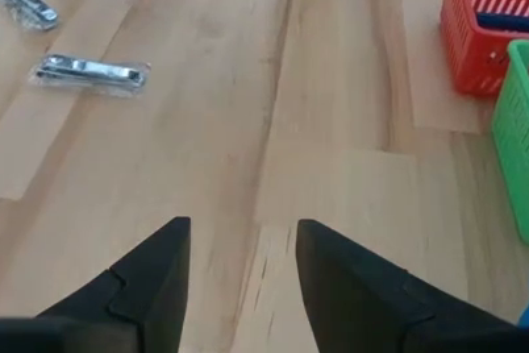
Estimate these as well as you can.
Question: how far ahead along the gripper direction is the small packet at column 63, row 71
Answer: About 22.0 cm.

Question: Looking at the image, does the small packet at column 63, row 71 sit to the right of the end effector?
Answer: Nope.

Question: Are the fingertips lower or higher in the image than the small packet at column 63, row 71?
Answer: Lower.

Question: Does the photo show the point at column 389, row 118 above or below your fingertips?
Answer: Above.

